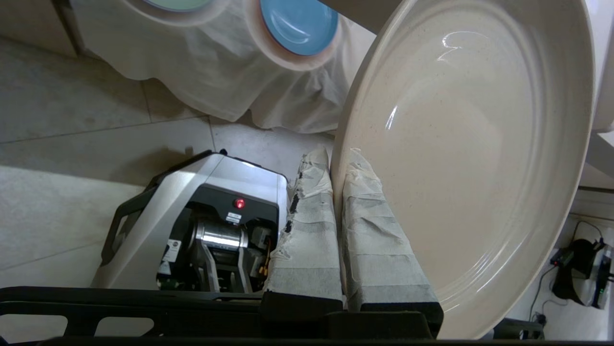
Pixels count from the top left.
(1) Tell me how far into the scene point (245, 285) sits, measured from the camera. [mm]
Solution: 918 millimeters
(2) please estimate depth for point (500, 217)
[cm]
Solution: 19 centimeters
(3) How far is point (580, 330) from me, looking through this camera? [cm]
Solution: 294 centimeters
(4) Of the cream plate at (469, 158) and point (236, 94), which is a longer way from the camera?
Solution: point (236, 94)
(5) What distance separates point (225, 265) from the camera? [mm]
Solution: 918 millimeters
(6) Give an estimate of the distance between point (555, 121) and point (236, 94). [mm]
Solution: 638 millimeters
